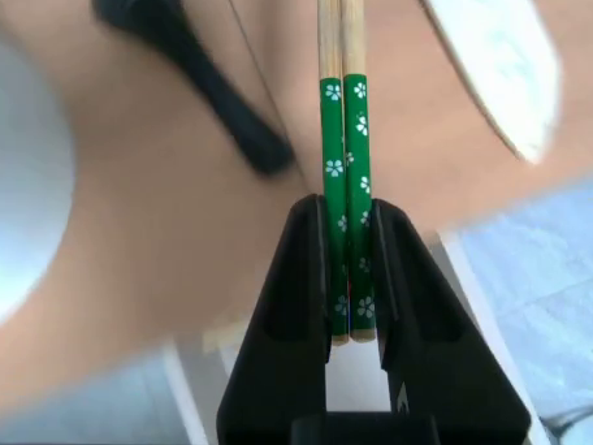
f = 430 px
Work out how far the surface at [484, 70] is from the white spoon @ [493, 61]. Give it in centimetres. Around 0.8 centimetres
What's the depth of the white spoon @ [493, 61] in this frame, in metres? Around 0.192 metres
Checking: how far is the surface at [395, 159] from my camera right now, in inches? Around 7.8 inches
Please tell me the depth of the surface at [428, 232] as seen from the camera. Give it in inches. Around 8.1 inches
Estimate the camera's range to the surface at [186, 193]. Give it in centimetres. Around 20.9 centimetres
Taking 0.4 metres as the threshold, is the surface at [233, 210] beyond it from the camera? No
